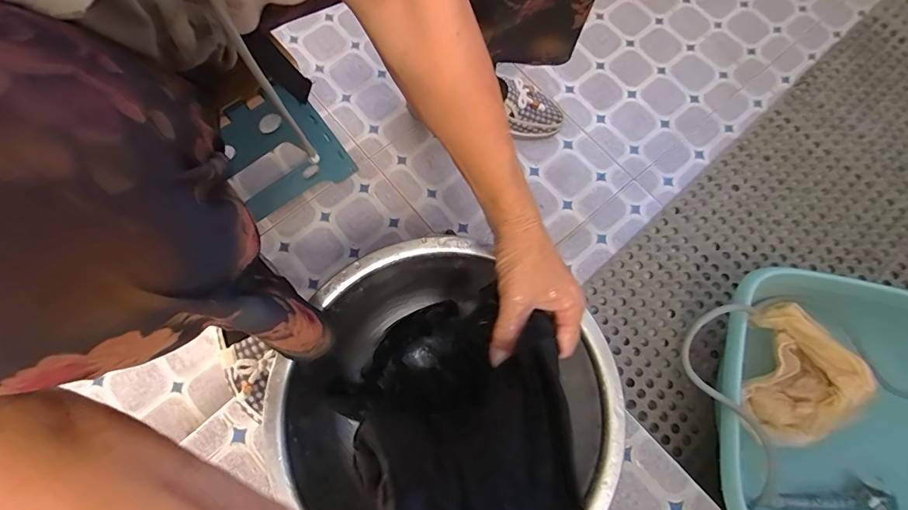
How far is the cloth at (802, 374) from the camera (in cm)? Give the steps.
Endpoints: (796, 302), (796, 446)
Physical span ≈ 17.5 cm
Apparent span = 446 − 302 = 144 px
Focal length ≈ 440 px
Distance from the camera = focal length × physical span ÷ apparent span = 440 × 17.5 ÷ 144 = 53.5 cm
